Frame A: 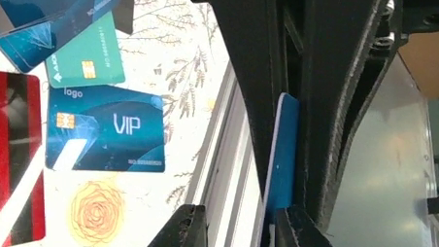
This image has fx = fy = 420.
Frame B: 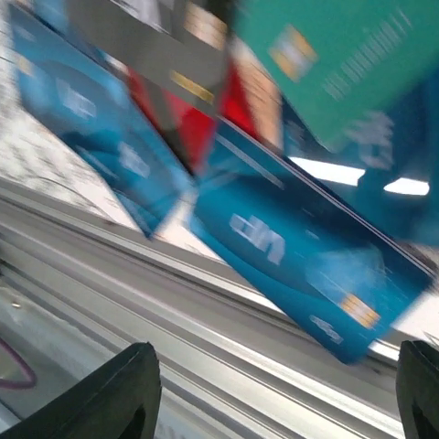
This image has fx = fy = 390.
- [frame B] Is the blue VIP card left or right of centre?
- Right.
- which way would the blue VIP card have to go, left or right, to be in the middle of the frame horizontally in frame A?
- Right.
